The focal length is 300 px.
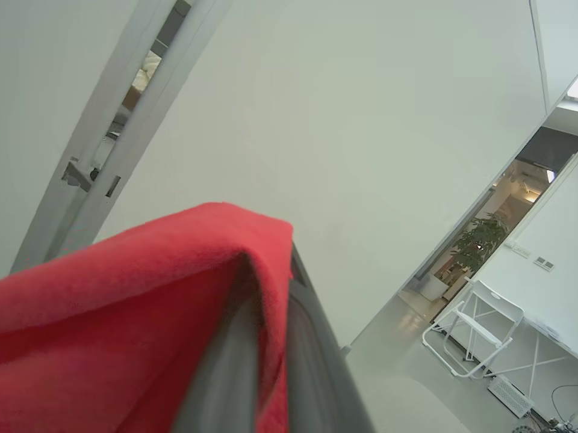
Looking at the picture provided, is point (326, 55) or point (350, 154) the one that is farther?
point (350, 154)

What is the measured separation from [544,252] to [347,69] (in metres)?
2.984

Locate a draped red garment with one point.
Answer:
(86, 337)

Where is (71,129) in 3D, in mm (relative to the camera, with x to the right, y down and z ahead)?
(-271, -109, 342)

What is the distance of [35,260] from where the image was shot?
0.383m

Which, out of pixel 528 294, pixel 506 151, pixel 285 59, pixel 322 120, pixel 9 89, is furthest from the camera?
pixel 528 294

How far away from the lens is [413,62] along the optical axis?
57.3 centimetres

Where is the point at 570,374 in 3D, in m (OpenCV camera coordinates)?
(2.154, 1.215, 2.347)

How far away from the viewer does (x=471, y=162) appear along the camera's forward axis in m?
0.831

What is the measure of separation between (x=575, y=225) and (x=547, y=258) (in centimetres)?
33.7

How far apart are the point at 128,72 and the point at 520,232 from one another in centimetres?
333.8

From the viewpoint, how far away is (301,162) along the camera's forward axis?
0.543 meters

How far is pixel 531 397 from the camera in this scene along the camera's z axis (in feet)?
8.036

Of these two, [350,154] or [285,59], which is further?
[350,154]

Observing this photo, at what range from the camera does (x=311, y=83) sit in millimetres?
473

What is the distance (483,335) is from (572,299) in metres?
0.719

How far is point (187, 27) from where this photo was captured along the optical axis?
1.144 ft

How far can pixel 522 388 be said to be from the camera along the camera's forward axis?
2500mm
